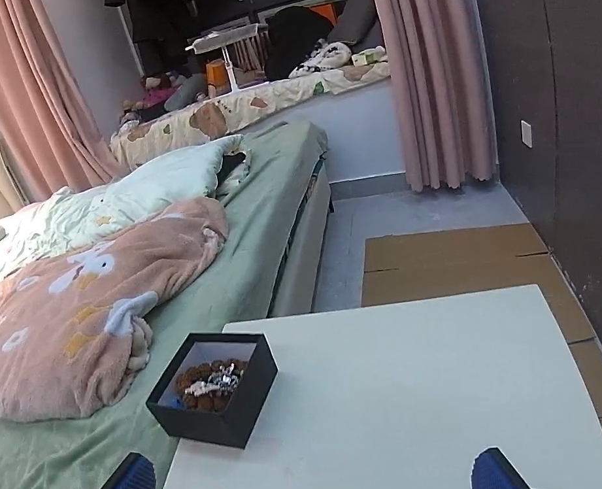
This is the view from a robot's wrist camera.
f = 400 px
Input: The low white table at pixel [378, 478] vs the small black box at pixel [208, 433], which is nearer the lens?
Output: The low white table.
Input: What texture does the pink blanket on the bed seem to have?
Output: Fluffy
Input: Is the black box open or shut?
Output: Open
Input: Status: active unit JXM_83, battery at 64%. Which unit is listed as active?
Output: JXM_83
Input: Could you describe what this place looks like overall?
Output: This is a bedroom with a bed on the left covered by a green sheet and soft blankets, and a white tabletop in front holding a small open box of beaded items. Behind the bed is a cluttered window ledge with pink curtains on either side. Flattened cardboard lies on the grey floor to the right.
